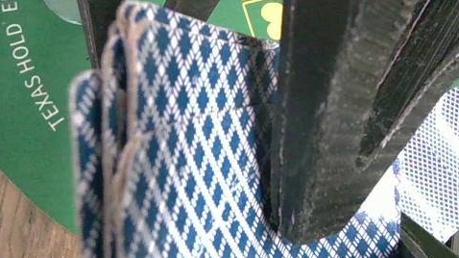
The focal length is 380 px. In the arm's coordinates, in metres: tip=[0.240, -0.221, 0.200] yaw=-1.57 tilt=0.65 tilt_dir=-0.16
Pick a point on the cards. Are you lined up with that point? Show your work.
Cards: at (195, 199)
Spot straight below the gripper: (288, 234)
Offset right in the image: about -0.019 m
Offset up in the image: about 0.011 m
Image right, in the arm's axes = (cos(yaw), sin(yaw)) = (cos(-1.57), sin(-1.57)) = (0.001, -1.000)
Image up, in the arm's axes = (-sin(yaw), cos(yaw)) = (1.000, 0.001)
Move = offset right * image right + offset up * image up = -0.019 * (0.001, -1.000) + 0.011 * (1.000, 0.001) = (0.011, 0.019) m
Goal = tip + move = (0.240, -0.221) + (0.011, 0.019) = (0.251, -0.202) m
Distance to move = sqrt(0.011^2 + 0.019^2) = 0.022 m
Lined up (within 0.02 m)? 0.022 >= 0.02, so no
